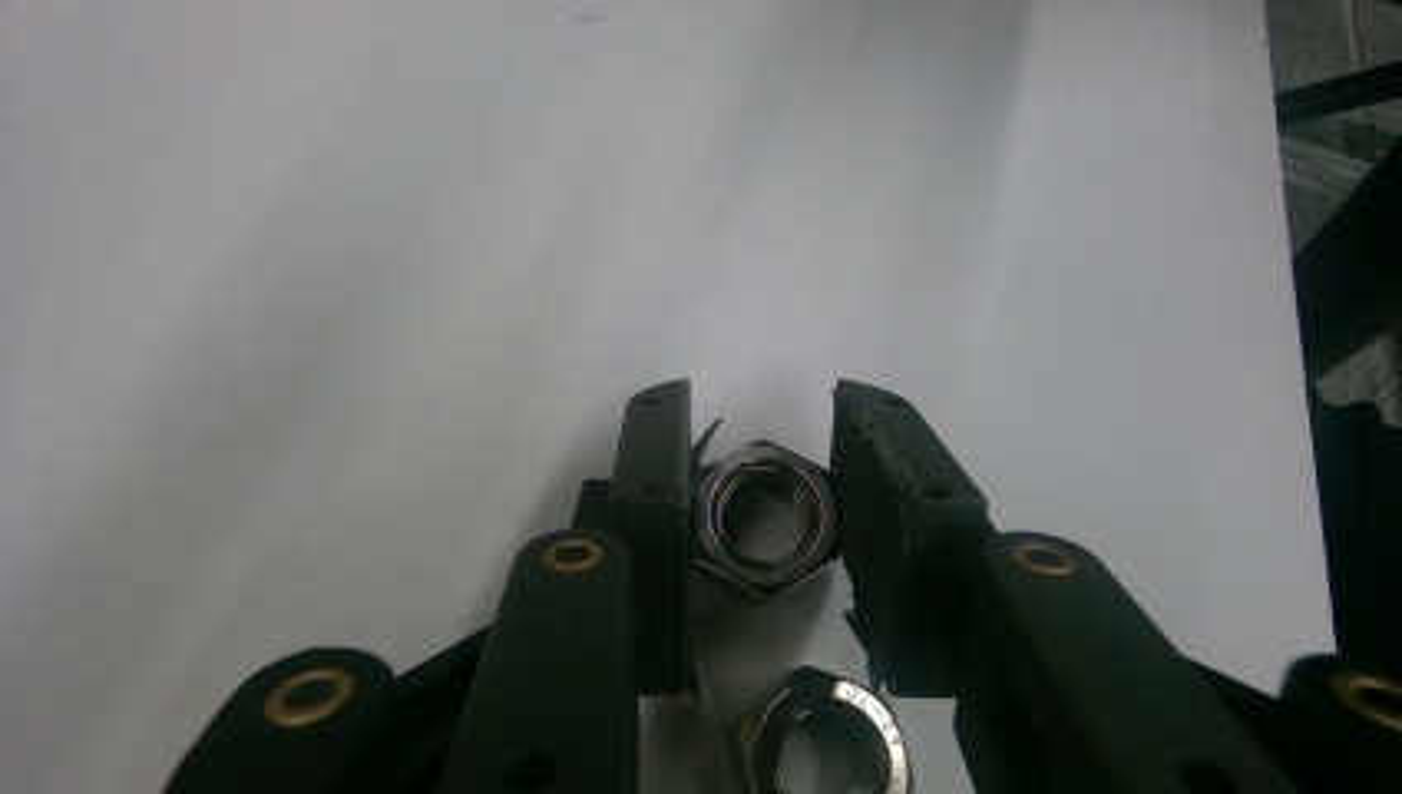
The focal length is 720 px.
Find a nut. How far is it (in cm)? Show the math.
Position in the image: (762, 478)
Edge pixels: (767, 444), (767, 600)
Size in the image = 600 - 444 = 156 px
Physical size ≈ 1.9 cm
Distance from the camera = focal length · physical size / size in the image = 720 · 1.9 / 156 = 8.8 cm
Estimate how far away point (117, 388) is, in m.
0.11
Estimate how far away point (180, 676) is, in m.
0.09
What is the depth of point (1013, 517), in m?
0.12
